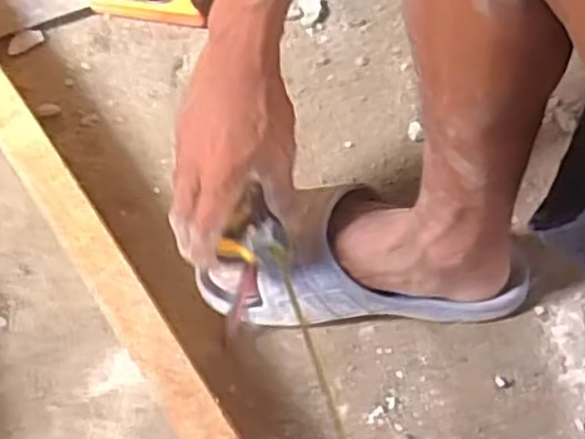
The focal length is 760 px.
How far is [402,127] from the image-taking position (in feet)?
2.37

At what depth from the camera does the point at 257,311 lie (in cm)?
62.4

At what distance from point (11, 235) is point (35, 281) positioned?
0.05m

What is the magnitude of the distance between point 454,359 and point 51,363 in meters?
0.33

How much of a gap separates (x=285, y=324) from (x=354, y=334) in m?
0.06

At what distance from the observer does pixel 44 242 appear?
0.70 metres

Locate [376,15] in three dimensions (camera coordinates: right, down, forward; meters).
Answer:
(0.089, -0.213, 0.776)

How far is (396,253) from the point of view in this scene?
0.57 metres

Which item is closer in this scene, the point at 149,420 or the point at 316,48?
the point at 149,420

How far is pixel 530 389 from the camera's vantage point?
23.93 inches

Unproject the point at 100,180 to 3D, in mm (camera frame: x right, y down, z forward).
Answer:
(-175, -38, 721)

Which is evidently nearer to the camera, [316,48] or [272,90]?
[272,90]

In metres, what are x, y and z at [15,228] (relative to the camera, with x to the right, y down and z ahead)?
(-0.248, 0.007, 0.713)

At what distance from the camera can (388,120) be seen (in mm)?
724

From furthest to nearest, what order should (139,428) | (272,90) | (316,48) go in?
1. (316,48)
2. (139,428)
3. (272,90)

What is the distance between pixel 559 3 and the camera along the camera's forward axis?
0.31 metres

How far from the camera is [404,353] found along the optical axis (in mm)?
627

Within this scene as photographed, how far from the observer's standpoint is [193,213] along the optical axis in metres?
0.54

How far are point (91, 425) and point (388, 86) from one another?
0.41 metres

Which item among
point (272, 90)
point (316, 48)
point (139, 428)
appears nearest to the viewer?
point (272, 90)

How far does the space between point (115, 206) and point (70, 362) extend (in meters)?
0.14

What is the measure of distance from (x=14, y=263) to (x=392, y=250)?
344mm
